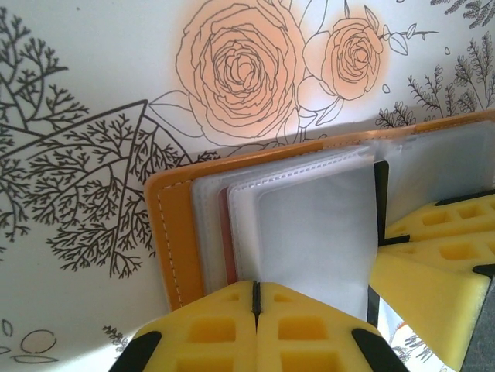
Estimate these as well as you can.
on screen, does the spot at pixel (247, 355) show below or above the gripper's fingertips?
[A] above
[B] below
B
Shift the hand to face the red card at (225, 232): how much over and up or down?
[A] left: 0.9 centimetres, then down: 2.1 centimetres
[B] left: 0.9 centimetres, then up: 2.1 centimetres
B
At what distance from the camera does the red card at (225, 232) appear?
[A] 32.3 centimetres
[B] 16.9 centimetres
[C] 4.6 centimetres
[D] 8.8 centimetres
D
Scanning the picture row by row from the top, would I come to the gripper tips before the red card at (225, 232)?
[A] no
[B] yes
A
